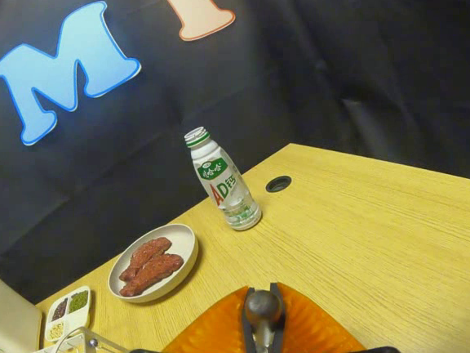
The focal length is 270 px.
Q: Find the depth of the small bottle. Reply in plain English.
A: It's 15 in away.
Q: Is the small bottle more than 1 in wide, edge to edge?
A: yep
